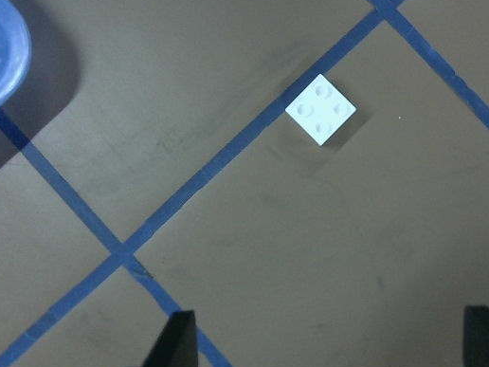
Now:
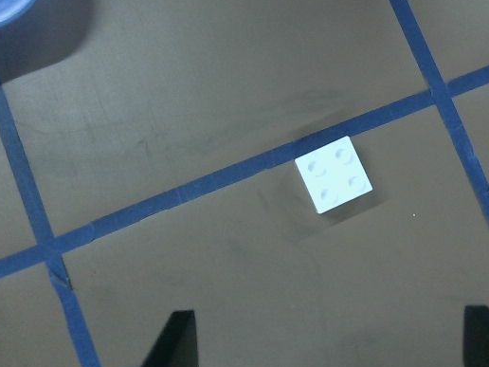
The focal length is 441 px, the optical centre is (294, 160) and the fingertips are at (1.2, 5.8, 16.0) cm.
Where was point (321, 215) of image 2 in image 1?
[323, 147]
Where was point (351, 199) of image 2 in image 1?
[342, 124]
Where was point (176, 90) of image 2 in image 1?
[169, 91]
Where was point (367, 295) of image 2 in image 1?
[384, 196]
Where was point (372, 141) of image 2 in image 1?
[343, 70]
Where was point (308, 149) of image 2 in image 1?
[293, 97]
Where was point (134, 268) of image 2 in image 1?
[193, 244]
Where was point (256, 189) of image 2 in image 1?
[264, 146]
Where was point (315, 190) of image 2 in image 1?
[310, 127]
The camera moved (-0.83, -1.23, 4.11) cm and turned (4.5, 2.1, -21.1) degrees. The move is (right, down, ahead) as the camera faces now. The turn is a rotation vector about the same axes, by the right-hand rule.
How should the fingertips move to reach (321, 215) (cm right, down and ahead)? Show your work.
Same point in image 1: (323, 147)
Lens distortion: small
With the camera's turn undone = (323, 147) rotated by (-4.5, -2.1, 21.1) degrees = (304, 189)
Shift in y = 189 - 215 = -26 px
Pixels from centre = 189 - 160 = 29 px
Depth = (focal length · move down - pixels from centre · move ahead) / shift = (441 · (-1.23) - 29 · 4.11) / (-26) = (-542.43 - 119.19) / (-26) = -661.62 / (-26) = 25.4 cm
Right of the camera = (x - centre x) · depth / focal length = (321 - 294) · 25.4 / 441 = 1.6 cm
Down from the camera = (y - centre y) · depth / focal length = (215 - 160) · 25.4 / 441 = 3.2 cm
From the fingertips = (right, down, depth) - fingertips = (1.6, 3.2, 25.4) - (1.2, 5.8, 16.0) = (0.4, -2.6, 9.4) cm
If I closed now, would that point be between the fingertips? no
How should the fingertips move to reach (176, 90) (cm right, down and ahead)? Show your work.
Same point in image 1: (169, 91)
Lens distortion: small
With the camera's turn undone = (169, 91) rotated by (-4.5, -2.1, 21.1) degrees = (180, 82)
Shift in y = 82 - 90 = -8 px, too small to triangulate
Depth by eye ≈ 25.5 cm
Right of the camera = (x - centre x) · depth / focal length = (176 - 294) · 25.5 / 441 = -6.8 cm
Down from the camera = (y - centre y) · depth / focal length = (90 - 160) · 25.5 / 441 = -4.0 cm
From the fingertips = (right, down, depth) - fingertips = (-6.8, -4.0, 25.5) - (1.2, 5.8, 16.0) = (-8.0, -9.8, 9.5) cm
If I closed now, would that point be between the fingertips? no
